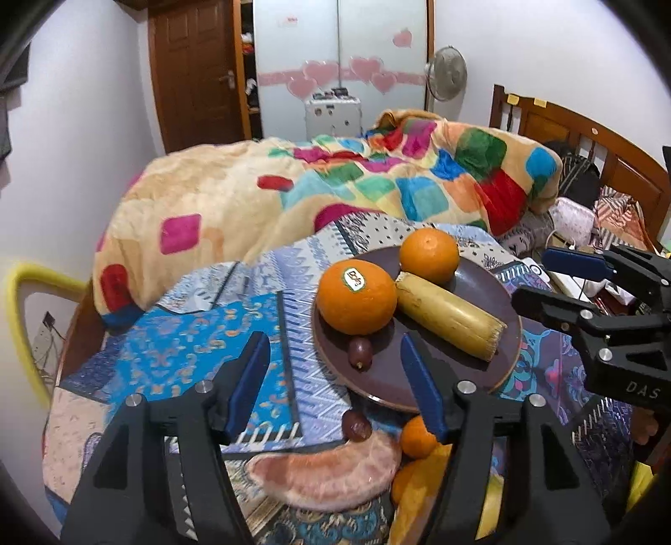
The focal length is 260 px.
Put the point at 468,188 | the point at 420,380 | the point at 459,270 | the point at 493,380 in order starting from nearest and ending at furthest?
the point at 420,380, the point at 493,380, the point at 459,270, the point at 468,188

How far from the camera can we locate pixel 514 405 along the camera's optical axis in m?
0.062

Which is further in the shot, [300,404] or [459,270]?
[459,270]

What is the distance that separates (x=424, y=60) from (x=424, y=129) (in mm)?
1537

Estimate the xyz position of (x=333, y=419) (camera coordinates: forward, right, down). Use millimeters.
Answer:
(164, -2, 108)

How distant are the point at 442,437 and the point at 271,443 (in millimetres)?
139

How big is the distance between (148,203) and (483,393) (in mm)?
650

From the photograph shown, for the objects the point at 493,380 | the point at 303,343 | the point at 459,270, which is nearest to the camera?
the point at 493,380

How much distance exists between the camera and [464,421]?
59mm

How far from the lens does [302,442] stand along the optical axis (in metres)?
0.151

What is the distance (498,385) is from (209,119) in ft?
8.675

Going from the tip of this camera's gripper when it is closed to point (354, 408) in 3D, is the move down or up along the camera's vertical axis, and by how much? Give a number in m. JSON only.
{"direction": "down", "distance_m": 0.067}

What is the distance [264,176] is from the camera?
554 millimetres

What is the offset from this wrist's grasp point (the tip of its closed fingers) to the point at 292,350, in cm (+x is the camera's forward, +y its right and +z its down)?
(8.1, -3.7, 3.4)

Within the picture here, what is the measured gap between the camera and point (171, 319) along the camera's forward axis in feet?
0.787

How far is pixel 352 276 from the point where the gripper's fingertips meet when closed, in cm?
6.6

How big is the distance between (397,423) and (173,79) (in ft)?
9.099

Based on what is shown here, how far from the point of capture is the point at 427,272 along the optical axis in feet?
0.767

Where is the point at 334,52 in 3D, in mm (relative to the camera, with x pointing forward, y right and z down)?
(1384, -17, -1589)

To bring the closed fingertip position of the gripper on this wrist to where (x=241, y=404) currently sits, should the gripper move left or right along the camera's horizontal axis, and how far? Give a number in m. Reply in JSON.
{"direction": "left", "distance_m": 0.032}

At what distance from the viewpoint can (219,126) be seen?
1.967m

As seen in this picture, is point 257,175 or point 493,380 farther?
point 257,175

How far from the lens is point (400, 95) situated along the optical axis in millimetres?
1682

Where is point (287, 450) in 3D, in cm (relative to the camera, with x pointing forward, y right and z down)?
(14.5, -3.4, 12.6)

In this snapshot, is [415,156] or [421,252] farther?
[415,156]

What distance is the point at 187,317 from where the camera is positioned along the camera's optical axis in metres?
0.239

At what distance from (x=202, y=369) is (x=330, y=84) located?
199.4 cm
